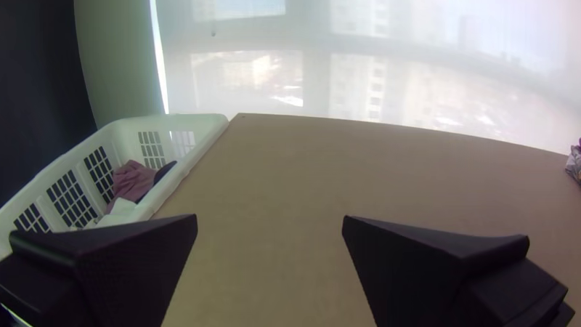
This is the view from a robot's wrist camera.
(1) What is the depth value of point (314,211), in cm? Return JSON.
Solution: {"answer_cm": 30.6}
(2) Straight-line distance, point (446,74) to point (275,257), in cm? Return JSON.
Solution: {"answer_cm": 73.7}
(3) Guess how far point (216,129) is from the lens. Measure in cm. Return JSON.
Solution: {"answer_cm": 48.9}
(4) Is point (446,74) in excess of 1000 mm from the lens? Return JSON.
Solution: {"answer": false}
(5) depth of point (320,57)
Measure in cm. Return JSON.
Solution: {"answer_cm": 69.7}
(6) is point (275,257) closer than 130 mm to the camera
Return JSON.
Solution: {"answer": false}
